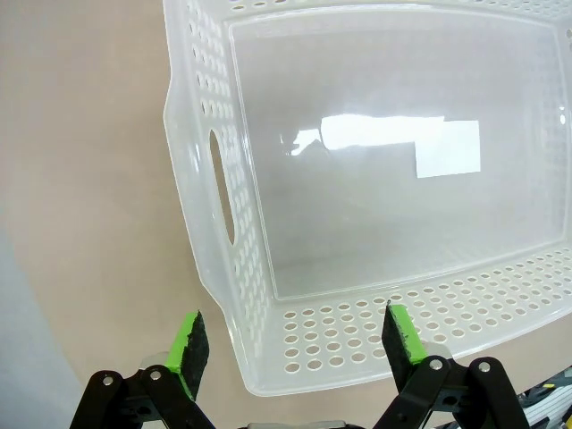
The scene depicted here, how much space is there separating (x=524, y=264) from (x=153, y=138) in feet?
0.92

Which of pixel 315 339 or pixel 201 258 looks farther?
pixel 315 339

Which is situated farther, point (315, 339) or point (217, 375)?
point (217, 375)

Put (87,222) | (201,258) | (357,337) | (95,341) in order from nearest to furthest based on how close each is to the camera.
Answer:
(201,258), (357,337), (87,222), (95,341)

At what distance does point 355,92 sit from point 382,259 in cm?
11.0

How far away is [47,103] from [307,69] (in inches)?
7.22

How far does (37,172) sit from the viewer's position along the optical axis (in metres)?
0.19

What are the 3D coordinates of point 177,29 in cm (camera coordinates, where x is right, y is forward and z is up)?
(-4.1, 10.5, 7.2)

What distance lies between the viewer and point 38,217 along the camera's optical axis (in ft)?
0.66

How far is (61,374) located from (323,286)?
0.923 ft

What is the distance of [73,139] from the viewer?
0.19 m

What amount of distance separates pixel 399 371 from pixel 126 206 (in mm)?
187

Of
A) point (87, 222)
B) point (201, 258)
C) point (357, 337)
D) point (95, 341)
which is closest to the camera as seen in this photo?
point (201, 258)

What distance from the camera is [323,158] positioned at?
19.2 centimetres

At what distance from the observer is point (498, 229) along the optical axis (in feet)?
0.67

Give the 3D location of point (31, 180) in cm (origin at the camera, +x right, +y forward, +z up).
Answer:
(-19.4, 19.3, 2.9)

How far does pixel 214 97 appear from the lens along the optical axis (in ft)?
0.47

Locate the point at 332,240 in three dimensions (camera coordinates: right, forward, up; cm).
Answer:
(3.0, 20.7, -1.4)

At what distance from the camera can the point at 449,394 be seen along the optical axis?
85 millimetres

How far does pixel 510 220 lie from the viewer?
20.3cm

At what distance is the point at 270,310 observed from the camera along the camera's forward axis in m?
0.21

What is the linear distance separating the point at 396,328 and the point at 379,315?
0.258 feet

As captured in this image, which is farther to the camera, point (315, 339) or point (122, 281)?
point (122, 281)
